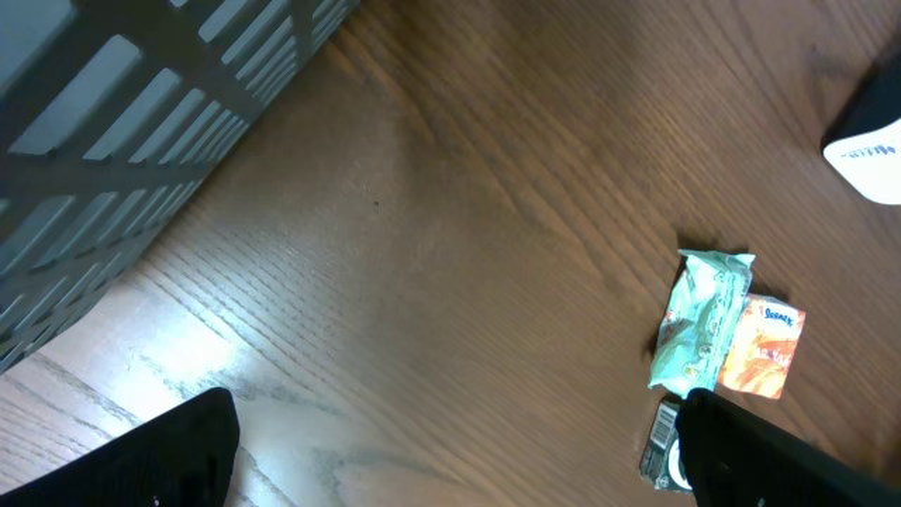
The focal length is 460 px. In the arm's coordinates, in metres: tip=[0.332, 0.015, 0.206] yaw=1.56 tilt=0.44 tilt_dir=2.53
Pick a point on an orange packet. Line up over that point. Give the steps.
Orange packet: at (770, 323)
Going straight down, the gripper lands at: (369, 274)
Offset right in the picture ≈ 0.300 m
Offset up in the picture ≈ -0.041 m
Picture right, in the arm's axes = (cos(yaw), sin(yaw)) = (cos(1.56), sin(1.56)) = (0.011, 1.000)
Picture up, in the arm's axes = (-sin(yaw), cos(yaw)) = (-1.000, 0.011)
Move = offset right × picture right + offset up × picture up = 0.300 × (0.011, 1.000) + (-0.041) × (-1.000, 0.011) = (0.044, 0.300) m
New position = tip + move = (0.332, 0.015) + (0.044, 0.300) = (0.376, 0.315) m
Distance to move = √(0.044² + 0.300²) = 0.303 m
Already lined up (within 0.02 m)? 0.303 ≥ 0.02, so no
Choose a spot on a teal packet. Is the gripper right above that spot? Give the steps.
Teal packet: at (708, 296)
Going straight down, the gripper lands at: (369, 274)
Offset right in the picture ≈ 0.240 m
Offset up in the picture ≈ -0.017 m
Picture right, in the arm's axes = (cos(yaw), sin(yaw)) = (cos(1.56), sin(1.56)) = (0.011, 1.000)
Picture up, in the arm's axes = (-sin(yaw), cos(yaw)) = (-1.000, 0.011)
Move = offset right × picture right + offset up × picture up = 0.240 × (0.011, 1.000) + (-0.017) × (-1.000, 0.011) = (0.020, 0.240) m
New position = tip + move = (0.332, 0.015) + (0.020, 0.240) = (0.352, 0.255) m
Distance to move = √(0.020² + 0.240²) = 0.241 m
Lined up (within 0.02 m)? 0.241 ≥ 0.02, so no
